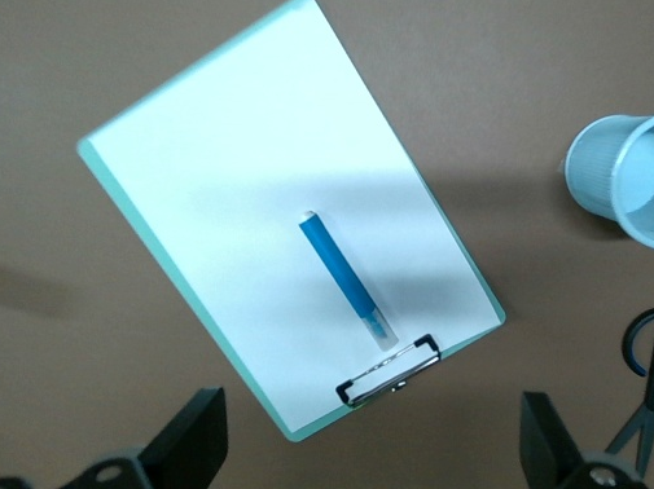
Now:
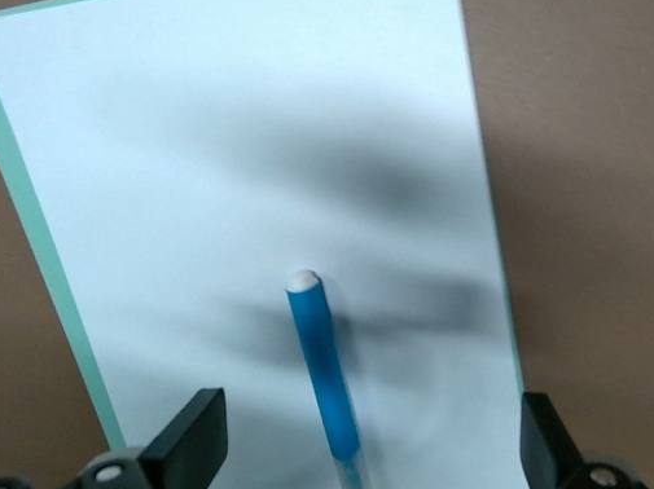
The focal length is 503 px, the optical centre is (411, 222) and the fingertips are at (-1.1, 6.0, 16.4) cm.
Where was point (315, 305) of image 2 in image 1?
[317, 227]
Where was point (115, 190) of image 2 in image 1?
[189, 204]
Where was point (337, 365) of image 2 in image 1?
[342, 258]
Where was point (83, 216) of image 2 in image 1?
[176, 226]
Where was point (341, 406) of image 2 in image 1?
[352, 282]
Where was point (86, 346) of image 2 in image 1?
[199, 304]
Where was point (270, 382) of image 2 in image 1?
[307, 283]
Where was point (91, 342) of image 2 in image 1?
[202, 300]
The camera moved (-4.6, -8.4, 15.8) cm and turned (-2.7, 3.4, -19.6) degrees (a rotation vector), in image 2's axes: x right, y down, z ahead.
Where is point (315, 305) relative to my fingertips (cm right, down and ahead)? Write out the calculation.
In image 1: (317, 227)
Lens distortion: small
With the camera's turn undone = (317, 227) rotated by (2.7, -3.4, 19.6) degrees = (294, 166)
Disparity in y = 166 - 305 = -139 px
Pixels from centre = 166 - 222 = -56 px
Depth = (focal length × move down - pixels from centre × move ahead) / disparity = (503 × (-8.4) - (-56) × 15.8) / (-139) = (-4225.2 - (-884.8)) / (-139) = -3340.4 / (-139) = 24.0 cm
Right of the camera = (x - centre x) × depth / focal length = (315 - 411) × 24.0 / 503 = -4.6 cm
Down from the camera = (y - centre y) × depth / focal length = (305 - 222) × 24.0 / 503 = 4.0 cm
Offset = (right, down, depth) - fingertips = (-4.6, 4.0, 24.0) - (-1.1, 6.0, 16.4) = (-3.5, -2.0, 7.6) cm
If I closed now, would that point be between the fingertips? no
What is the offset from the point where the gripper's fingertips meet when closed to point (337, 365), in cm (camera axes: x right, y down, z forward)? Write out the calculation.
In image 1: (342, 258)
Lens distortion: small
With the camera's turn undone = (342, 258) rotated by (2.7, -3.4, 19.6) degrees = (308, 204)
Disparity in y = 204 - 365 = -161 px
Pixels from centre = 204 - 222 = -18 px
Depth = (focal length × move down - pixels from centre × move ahead) / disparity = (503 × (-8.4) - (-18) × 15.8) / (-161) = (-4225.2 - (-284.4)) / (-161) = -3940.8 / (-161) = 24.5 cm
Right of the camera = (x - centre x) × depth / focal length = (337 - 411) × 24.5 / 503 = -3.6 cm
Down from the camera = (y - centre y) × depth / focal length = (365 - 222) × 24.5 / 503 = 7.0 cm
Offset = (right, down, depth) - fingertips = (-3.6, 7.0, 24.5) - (-1.1, 6.0, 16.4) = (-2.5, 1.0, 8.1) cm
If I closed now, would that point be between the fingertips? no
